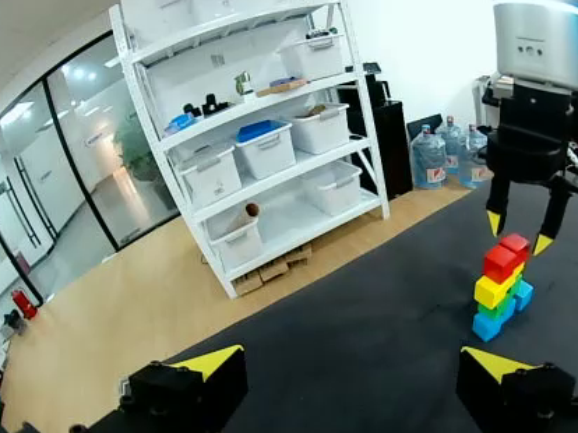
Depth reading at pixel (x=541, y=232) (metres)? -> 0.24
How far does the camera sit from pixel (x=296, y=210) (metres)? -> 1.94
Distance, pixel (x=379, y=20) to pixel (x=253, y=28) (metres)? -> 0.92
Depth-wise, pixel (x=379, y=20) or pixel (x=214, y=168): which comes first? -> pixel (x=214, y=168)
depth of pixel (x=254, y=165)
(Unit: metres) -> 1.47
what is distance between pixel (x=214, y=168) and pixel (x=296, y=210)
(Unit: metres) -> 0.71
